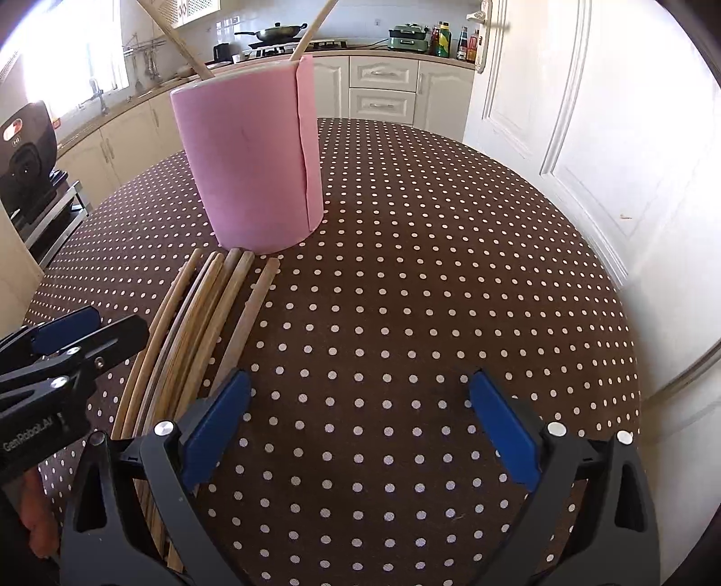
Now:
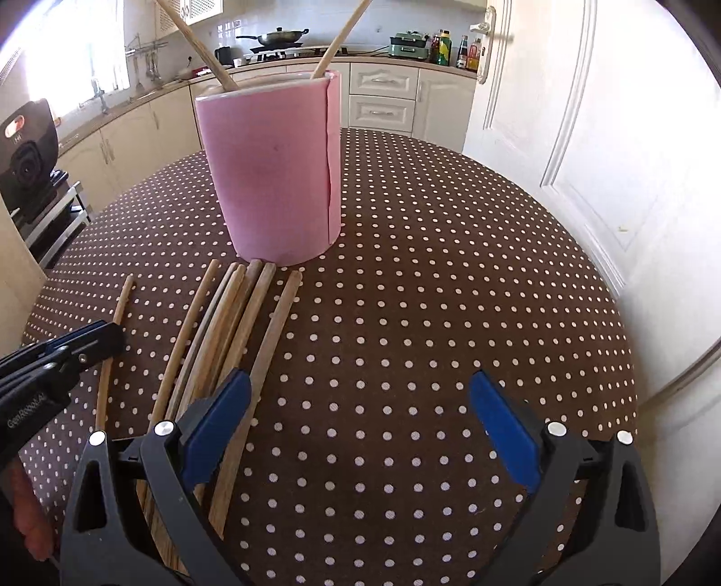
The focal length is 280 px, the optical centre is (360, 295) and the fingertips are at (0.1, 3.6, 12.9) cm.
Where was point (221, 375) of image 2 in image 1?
[193, 363]
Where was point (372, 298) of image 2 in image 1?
[350, 285]
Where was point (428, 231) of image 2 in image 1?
[415, 217]
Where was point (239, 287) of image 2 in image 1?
[217, 276]
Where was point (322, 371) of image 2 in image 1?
[294, 360]
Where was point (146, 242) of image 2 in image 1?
[135, 236]
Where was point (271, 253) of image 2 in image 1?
[249, 241]
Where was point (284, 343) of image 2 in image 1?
[257, 331]
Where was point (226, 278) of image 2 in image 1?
[205, 267]
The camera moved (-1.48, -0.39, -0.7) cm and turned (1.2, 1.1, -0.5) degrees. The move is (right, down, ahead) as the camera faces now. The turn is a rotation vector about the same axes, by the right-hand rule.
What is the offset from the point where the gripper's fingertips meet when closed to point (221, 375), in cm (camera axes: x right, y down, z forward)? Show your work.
Match in image 1: (193, 363)
Lens distortion: too large to triangulate
Depth ≈ 11.5 cm
Right of the camera ≈ -6.5 cm
Down from the camera ≈ 3.8 cm
Offset = (right, down, depth) - fingertips = (-6.5, 3.8, 11.5) - (0.1, 3.6, 12.9) = (-6.6, 0.2, -1.4) cm
Between the fingers? no
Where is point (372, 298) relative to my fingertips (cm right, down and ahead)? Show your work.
Match in image 1: (350, 285)
Lens distortion: small
Corrected for the turn = (350, 285) rotated by (-1.2, -1.1, 0.5) degrees = (345, 291)
Shift in x = 345 - 372 = -27 px
Pixels from centre = 345 - 360 = -15 px
Depth = (focal length · move right - pixels from centre · move ahead) / shift = (280 · (-1.48) - (-15) · (-0.7)) / (-27) = (-414.4 - 10.5) / (-27) = -424.9 / (-27) = 15.7 cm
Right of the camera = (x - centre x) · depth / focal length = (372 - 360) · 15.7 / 280 = 0.7 cm
Down from the camera = (y - centre y) · depth / focal length = (298 - 295) · 15.7 / 280 = 0.2 cm
Offset = (right, down, depth) - fingertips = (0.7, 0.2, 15.7) - (0.1, 3.6, 12.9) = (0.6, -3.4, 2.8) cm
Between the fingers? no
